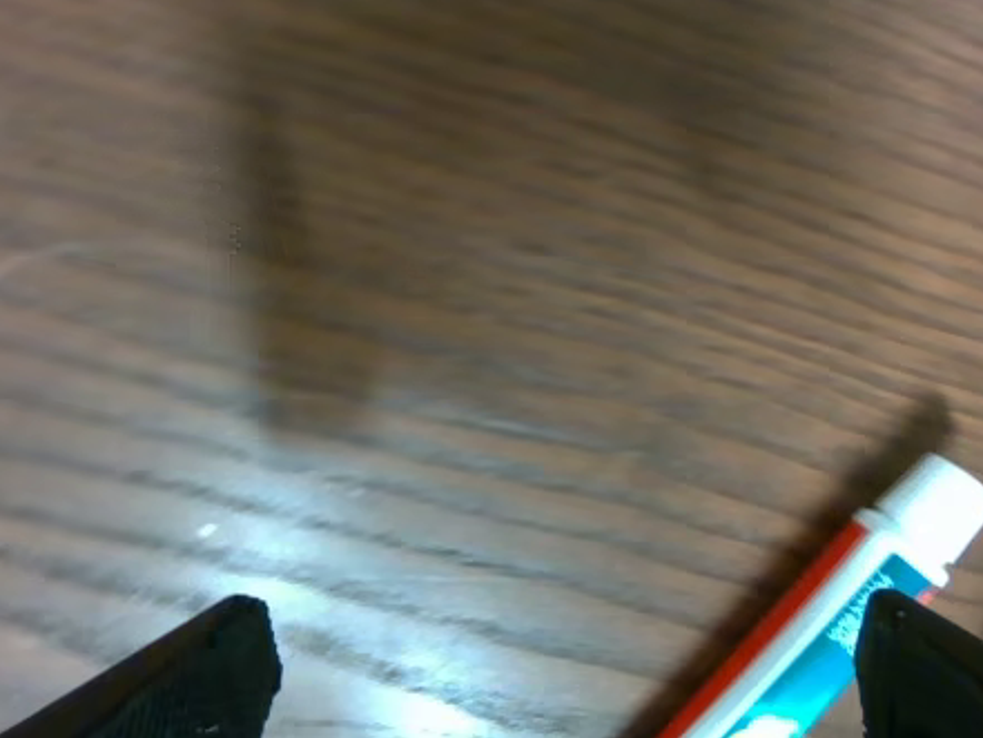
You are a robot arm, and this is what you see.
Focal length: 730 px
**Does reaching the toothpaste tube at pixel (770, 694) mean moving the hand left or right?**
right

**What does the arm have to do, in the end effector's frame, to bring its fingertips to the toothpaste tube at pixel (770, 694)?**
right 4.8 cm / down 5.9 cm / forward 3.9 cm

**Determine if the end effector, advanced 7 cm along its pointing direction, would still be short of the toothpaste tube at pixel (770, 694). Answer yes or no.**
no

